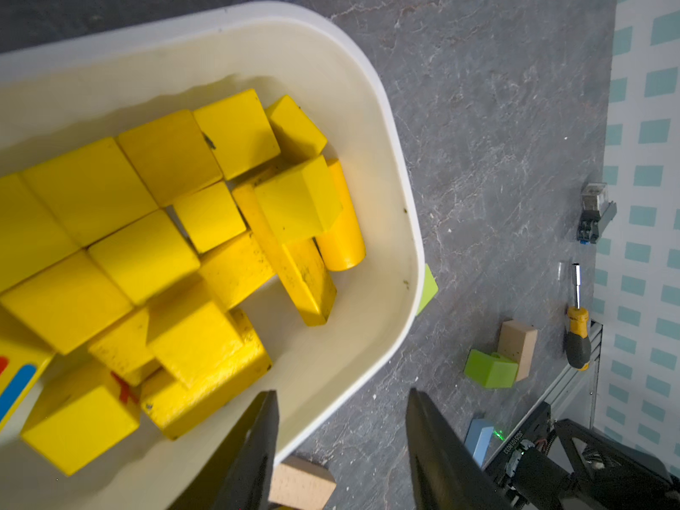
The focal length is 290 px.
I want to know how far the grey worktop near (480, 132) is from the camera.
26.2 cm
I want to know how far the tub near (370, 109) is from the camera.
12.8 cm
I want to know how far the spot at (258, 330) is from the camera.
18.1 cm
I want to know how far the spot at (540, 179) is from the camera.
33.6 cm
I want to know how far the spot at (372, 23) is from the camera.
18.6 cm
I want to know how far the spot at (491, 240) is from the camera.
30.6 cm
